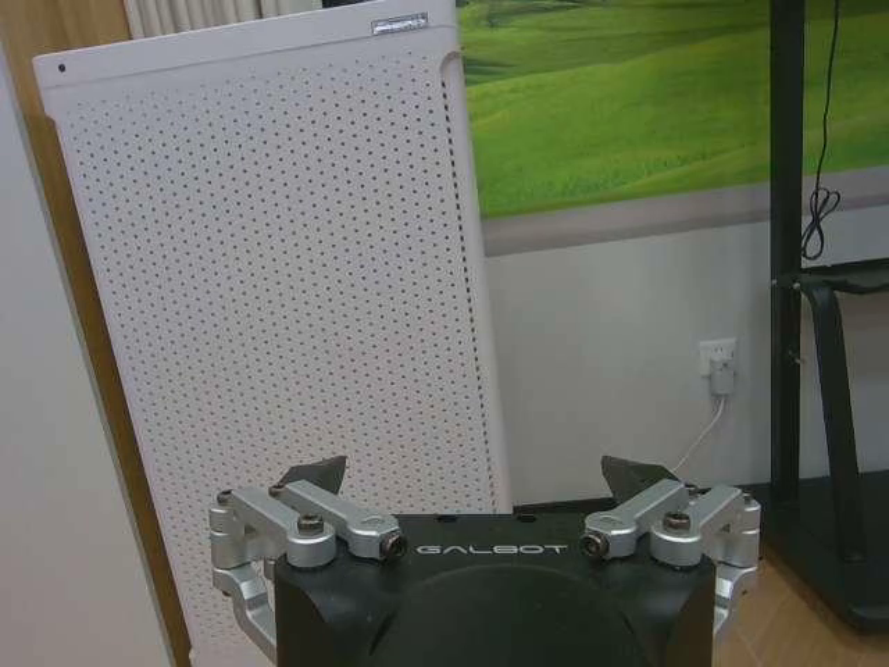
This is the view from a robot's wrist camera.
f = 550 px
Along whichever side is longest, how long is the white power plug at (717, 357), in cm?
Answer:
12.8
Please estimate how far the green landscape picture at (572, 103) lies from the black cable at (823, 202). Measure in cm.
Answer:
57.6
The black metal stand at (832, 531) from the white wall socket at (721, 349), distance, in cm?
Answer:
42.1
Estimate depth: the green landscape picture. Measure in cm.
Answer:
116.3
